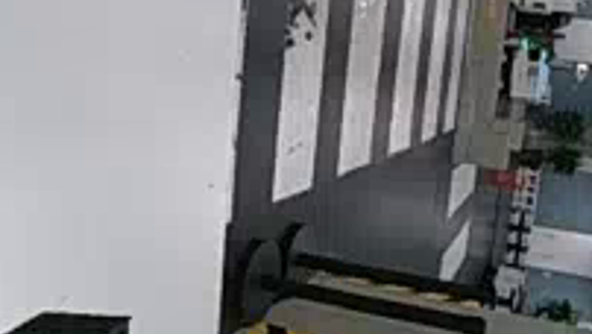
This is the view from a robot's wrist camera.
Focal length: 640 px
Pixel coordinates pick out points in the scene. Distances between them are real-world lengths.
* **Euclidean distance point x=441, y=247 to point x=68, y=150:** 647 cm
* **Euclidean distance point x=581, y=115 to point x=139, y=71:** 1306 cm
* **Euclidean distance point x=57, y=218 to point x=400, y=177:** 415 cm
